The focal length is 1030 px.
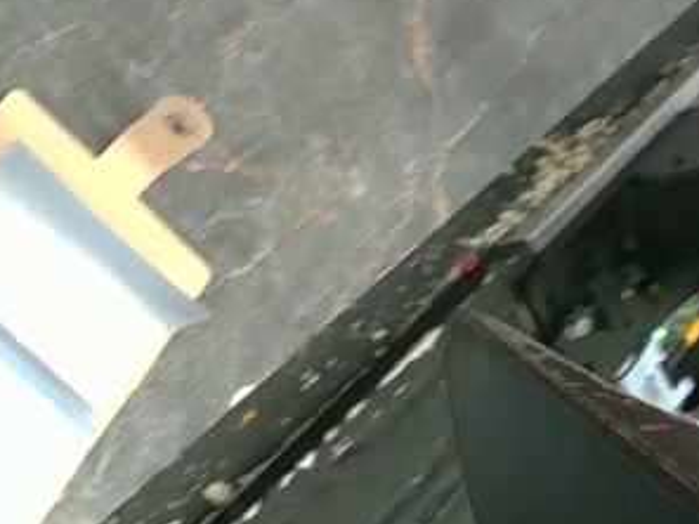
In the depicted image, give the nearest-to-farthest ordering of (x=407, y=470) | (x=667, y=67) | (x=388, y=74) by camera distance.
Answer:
(x=407, y=470) < (x=388, y=74) < (x=667, y=67)

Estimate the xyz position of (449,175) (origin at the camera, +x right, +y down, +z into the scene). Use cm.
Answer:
(4.5, -4.1, 49.6)

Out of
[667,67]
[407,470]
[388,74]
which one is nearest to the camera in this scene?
[407,470]

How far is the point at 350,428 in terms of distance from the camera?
0.435 meters

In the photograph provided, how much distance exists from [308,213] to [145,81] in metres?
0.091

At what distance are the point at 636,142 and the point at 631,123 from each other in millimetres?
11

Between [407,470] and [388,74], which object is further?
[388,74]

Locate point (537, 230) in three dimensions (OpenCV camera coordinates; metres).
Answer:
(0.090, -0.016, 0.530)

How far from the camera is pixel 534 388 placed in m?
0.123

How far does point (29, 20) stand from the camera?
1.193ft

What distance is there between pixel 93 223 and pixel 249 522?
5.42 inches

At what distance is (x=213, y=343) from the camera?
39.7 centimetres

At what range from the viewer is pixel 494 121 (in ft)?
1.711

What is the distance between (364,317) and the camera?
458 millimetres

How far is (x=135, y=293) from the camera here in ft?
1.162

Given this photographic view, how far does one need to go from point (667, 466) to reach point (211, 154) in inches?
12.92

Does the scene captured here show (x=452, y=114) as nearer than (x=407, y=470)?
No

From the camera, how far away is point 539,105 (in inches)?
21.52

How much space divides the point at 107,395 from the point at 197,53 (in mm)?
146

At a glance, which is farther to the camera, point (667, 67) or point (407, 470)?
point (667, 67)

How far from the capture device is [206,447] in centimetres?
39.9

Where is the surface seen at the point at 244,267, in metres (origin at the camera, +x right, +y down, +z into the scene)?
(-0.043, 0.002, 0.411)
